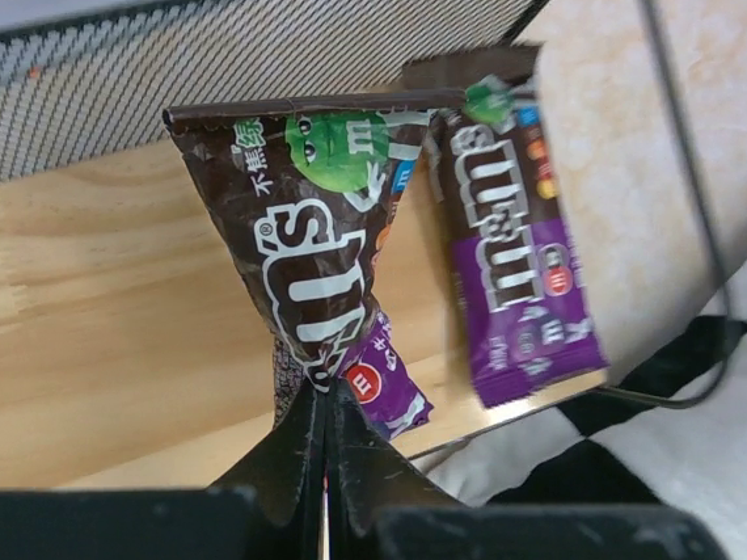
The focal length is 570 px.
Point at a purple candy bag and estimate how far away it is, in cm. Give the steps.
Position in the image: (517, 268)
Endpoints: (468, 53), (544, 386)
Size in the image = √((544 − 468)² + (386 − 53)²) = 342 px
Physical size ≈ 13.5 cm
Depth = focal length × physical size ÷ size in the image = 570 × 13.5 ÷ 342 = 22.5 cm
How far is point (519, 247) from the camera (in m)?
0.221
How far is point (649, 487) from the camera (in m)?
0.308
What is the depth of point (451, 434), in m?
0.232
